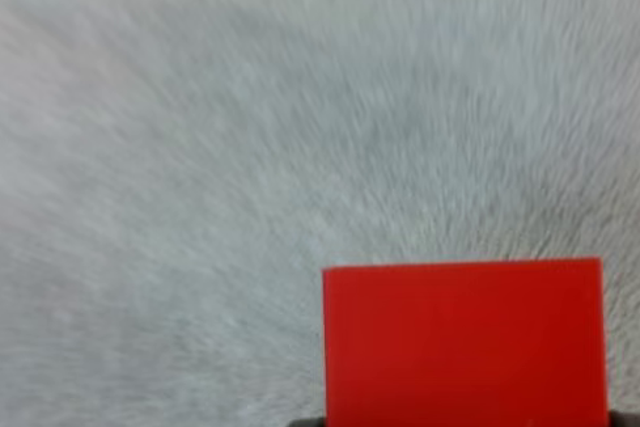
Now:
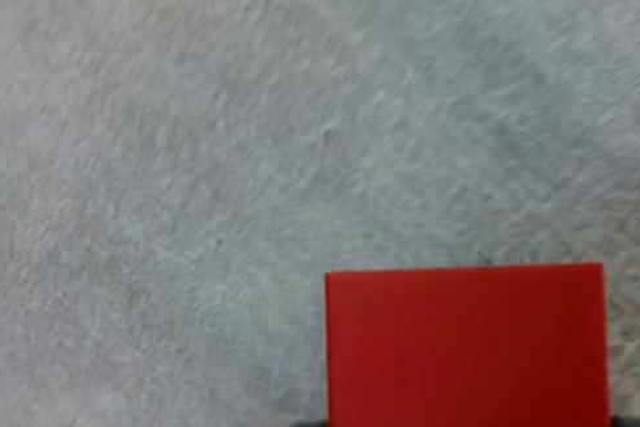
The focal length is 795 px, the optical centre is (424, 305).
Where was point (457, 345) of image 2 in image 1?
moved
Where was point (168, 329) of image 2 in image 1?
out of view
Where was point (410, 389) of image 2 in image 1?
moved
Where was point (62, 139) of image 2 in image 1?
out of view
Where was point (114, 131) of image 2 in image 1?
out of view
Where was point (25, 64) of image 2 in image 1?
out of view
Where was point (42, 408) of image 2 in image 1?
out of view
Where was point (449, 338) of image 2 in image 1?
moved
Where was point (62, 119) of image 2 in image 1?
out of view
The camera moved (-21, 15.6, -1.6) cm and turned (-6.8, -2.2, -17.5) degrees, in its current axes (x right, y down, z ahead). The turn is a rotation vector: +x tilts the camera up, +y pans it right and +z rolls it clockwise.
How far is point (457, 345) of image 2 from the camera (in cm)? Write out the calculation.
In image 1: it moved, so can't triangulate
Depth by eye ≈ 11.8 cm
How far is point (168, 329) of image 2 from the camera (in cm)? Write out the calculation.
In image 1: out of view, so can't triangulate
Depth by eye ≈ 27.8 cm
